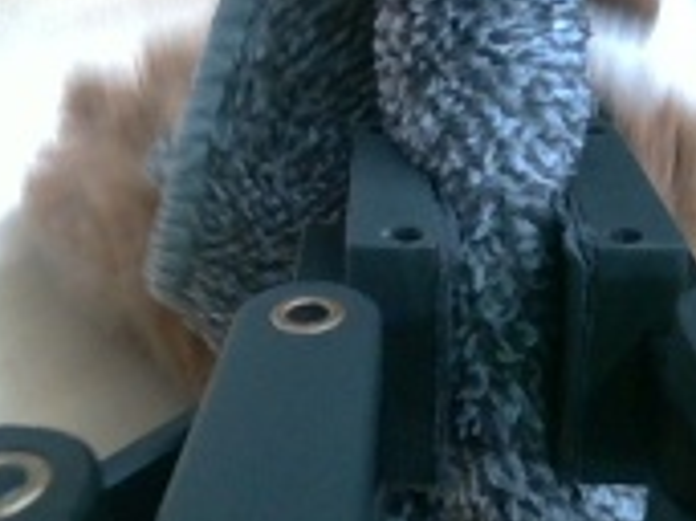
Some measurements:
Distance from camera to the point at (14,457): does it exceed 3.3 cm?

Yes.

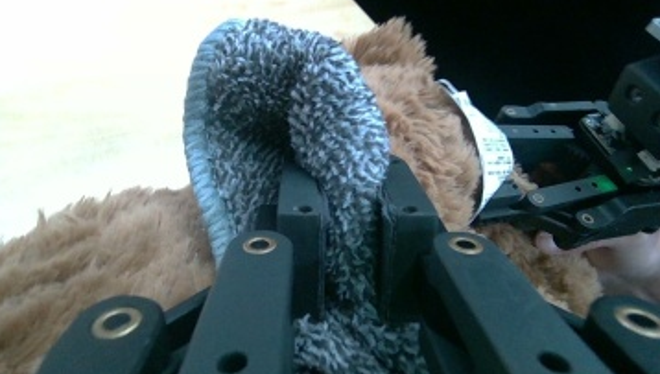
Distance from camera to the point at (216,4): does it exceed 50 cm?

No.

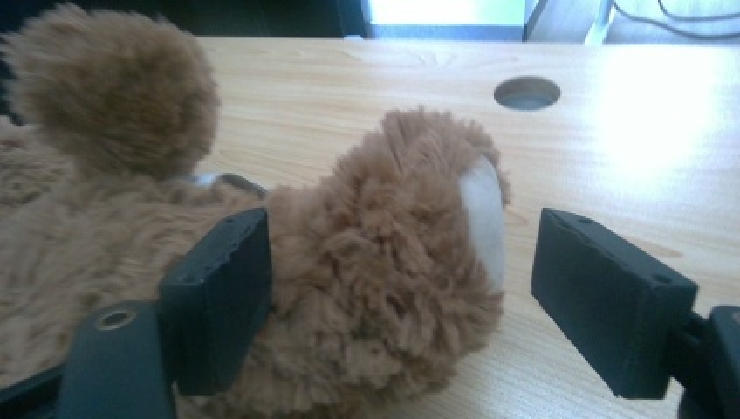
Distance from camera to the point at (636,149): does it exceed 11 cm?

Yes.

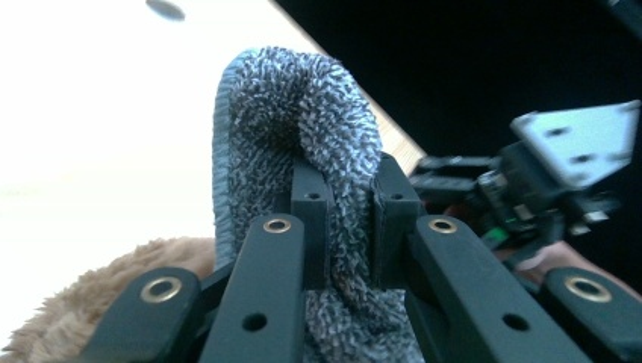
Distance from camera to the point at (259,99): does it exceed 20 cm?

No.

